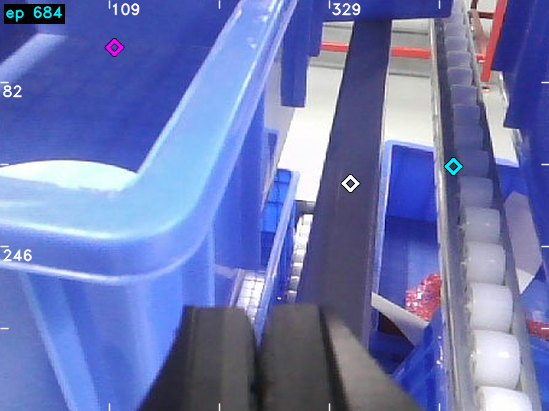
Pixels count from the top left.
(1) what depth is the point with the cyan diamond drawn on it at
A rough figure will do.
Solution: About 47 cm
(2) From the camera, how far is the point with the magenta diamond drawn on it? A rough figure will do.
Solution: About 60 cm
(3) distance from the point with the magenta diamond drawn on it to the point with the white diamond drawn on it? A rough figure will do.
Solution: About 33 cm
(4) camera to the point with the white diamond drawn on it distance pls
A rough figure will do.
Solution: About 39 cm
